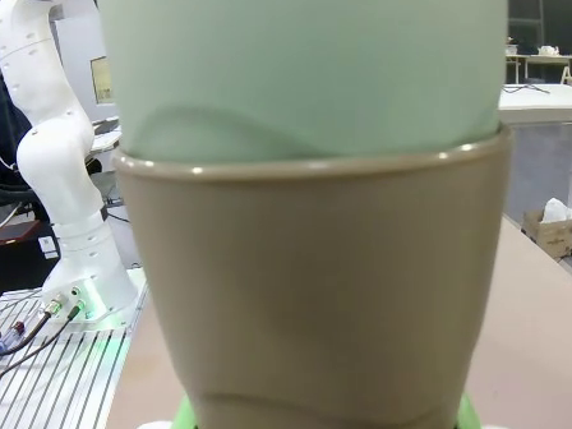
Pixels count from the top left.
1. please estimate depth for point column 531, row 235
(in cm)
Approximately 219.1 cm.
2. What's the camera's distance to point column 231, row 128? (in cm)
It's about 6.3 cm away.
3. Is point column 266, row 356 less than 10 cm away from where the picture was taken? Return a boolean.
true
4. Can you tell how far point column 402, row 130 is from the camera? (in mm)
Depth: 62 mm.
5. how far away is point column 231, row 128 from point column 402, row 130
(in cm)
Approximately 2.4 cm.
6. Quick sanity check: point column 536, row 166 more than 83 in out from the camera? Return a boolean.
true
